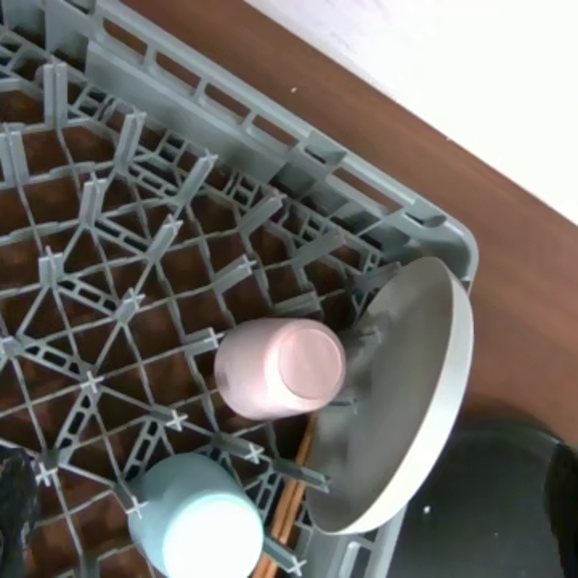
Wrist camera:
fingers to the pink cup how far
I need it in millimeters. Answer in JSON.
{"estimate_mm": 227}
